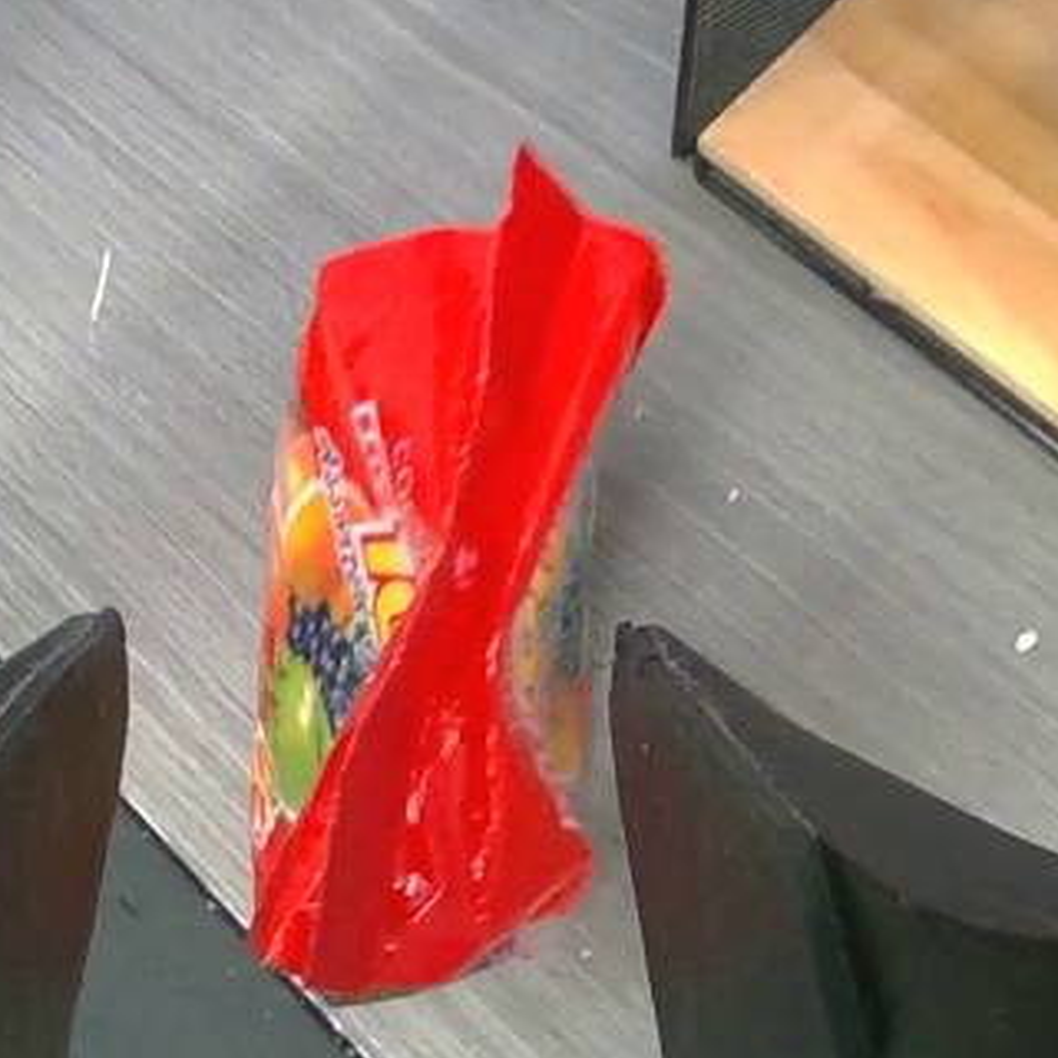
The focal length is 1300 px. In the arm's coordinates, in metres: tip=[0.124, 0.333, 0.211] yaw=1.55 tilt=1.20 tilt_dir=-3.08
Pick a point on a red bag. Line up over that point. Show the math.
Red bag: pixel (428, 689)
Where the gripper would land: (445, 732)
Error right in the picture ≈ -0.002 m
Error up in the picture ≈ 0.006 m
Picture right, in the arm's axes = (cos(yaw), sin(yaw)) = (cos(1.55), sin(1.55)) = (0.021, 1.000)
Picture up, in the arm's axes = (-sin(yaw), cos(yaw)) = (-1.000, 0.021)
Move = error right × picture right + error up × picture up = -0.002 × (0.021, 1.000) + 0.006 × (-1.000, 0.021) = (-0.006, -0.002) m
Target = tip + move = (0.124, 0.333) + (-0.006, -0.002) = (0.118, 0.331) m
Distance to move = √((-0.006)² + (-0.002)²) = 0.006 m
Lined up before the move (within 0.02 m)? 0.006 < 0.02, so yes
